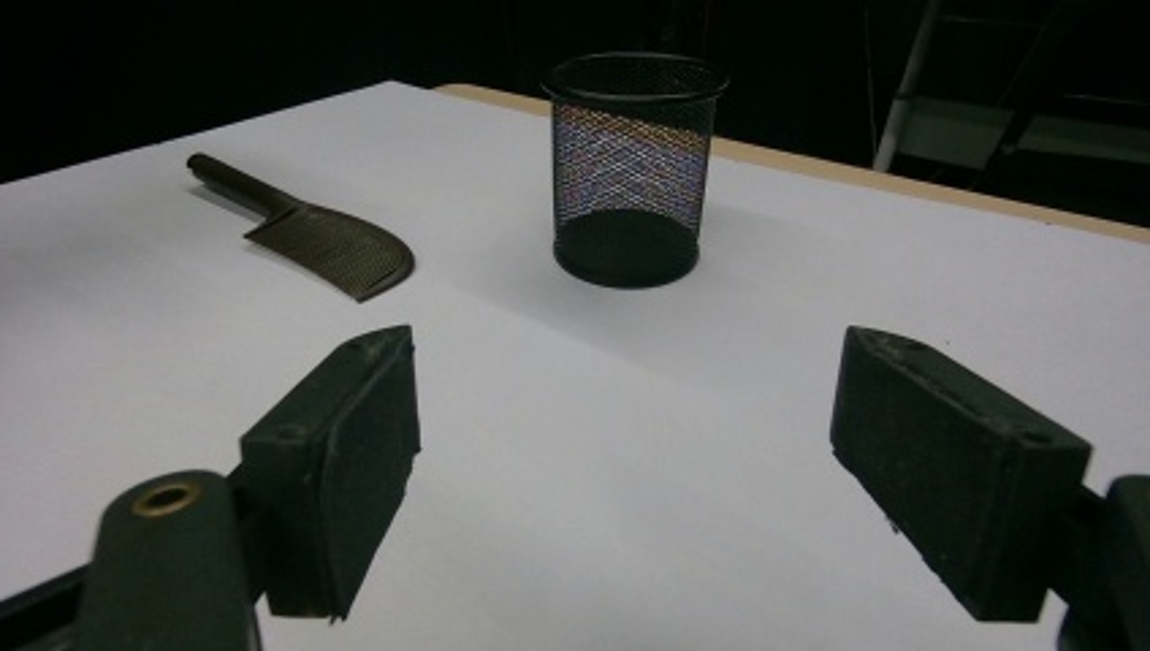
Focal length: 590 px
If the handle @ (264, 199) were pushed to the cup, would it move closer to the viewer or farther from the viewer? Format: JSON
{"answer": "closer"}
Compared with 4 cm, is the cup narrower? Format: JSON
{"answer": false}
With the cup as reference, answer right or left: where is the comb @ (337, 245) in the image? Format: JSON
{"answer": "left"}
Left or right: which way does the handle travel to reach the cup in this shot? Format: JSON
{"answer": "right"}
